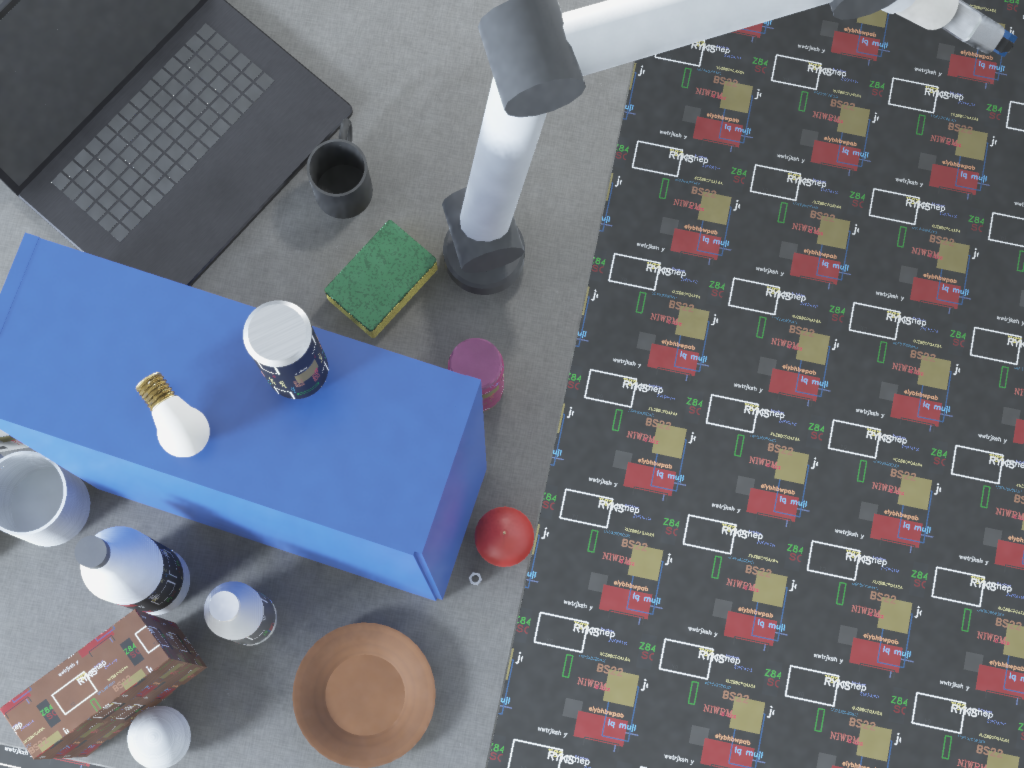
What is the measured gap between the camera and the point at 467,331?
191.7 cm

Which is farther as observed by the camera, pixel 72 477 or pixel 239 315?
pixel 72 477

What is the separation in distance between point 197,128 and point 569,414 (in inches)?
36.83

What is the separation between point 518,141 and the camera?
4.958ft

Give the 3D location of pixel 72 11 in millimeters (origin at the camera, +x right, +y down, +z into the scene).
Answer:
(-487, -413, 1847)

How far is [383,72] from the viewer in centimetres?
198.3

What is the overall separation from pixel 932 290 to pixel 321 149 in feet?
4.091

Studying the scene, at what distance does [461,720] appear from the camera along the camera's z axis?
1.826 meters

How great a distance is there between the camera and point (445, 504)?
4.808 feet

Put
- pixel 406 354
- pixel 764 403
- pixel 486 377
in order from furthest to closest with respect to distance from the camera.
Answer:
pixel 764 403, pixel 406 354, pixel 486 377

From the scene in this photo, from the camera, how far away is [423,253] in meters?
1.895

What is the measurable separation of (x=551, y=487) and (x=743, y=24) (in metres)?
1.297

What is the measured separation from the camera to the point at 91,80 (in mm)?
1922

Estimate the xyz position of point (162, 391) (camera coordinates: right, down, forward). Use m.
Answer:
(-0.290, 0.006, 1.381)

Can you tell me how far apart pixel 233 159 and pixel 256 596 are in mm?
534

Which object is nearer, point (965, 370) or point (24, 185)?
point (24, 185)

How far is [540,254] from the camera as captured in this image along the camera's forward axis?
1.937m
